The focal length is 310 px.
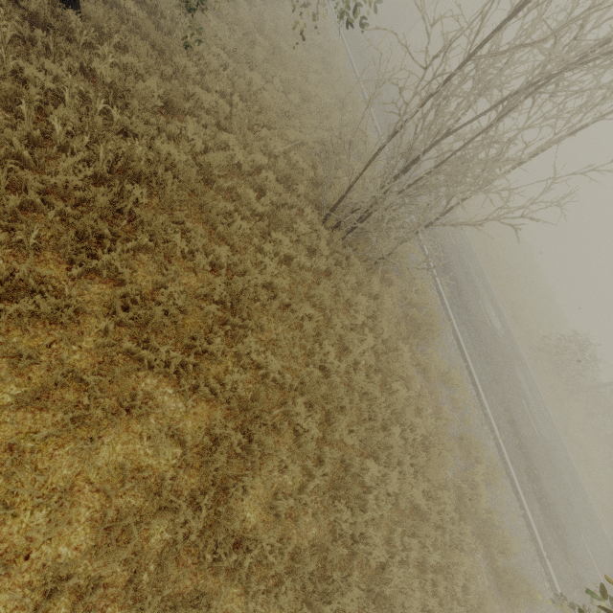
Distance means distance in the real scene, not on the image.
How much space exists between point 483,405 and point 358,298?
6.84 meters

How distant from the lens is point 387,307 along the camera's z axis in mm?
9867

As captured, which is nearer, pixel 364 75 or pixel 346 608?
pixel 346 608

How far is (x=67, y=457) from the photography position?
4.02 metres

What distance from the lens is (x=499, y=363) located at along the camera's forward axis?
13.8 m

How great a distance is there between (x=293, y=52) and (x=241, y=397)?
15.6m

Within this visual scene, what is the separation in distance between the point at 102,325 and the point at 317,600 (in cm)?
558

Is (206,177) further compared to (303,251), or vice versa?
(303,251)

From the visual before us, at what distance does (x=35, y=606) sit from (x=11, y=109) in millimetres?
7373

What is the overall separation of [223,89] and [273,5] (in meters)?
9.02

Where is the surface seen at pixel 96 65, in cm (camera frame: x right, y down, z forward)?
(-442, -506, 644)

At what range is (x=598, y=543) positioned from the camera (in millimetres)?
12375

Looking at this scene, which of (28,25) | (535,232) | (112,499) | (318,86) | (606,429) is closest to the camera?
(112,499)

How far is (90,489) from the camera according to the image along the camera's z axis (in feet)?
12.0

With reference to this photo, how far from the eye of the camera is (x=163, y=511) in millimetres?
4352

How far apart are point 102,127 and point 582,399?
2909cm

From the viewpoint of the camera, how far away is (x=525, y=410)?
43.9 feet

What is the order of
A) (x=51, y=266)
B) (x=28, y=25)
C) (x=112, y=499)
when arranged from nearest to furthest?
(x=112, y=499) → (x=51, y=266) → (x=28, y=25)

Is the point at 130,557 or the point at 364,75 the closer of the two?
the point at 130,557

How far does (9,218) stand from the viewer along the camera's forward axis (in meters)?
4.64

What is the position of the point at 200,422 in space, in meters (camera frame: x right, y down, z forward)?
(-1.81, 1.99, 5.24)

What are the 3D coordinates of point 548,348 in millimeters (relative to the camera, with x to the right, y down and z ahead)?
(16632, 2865, 21078)
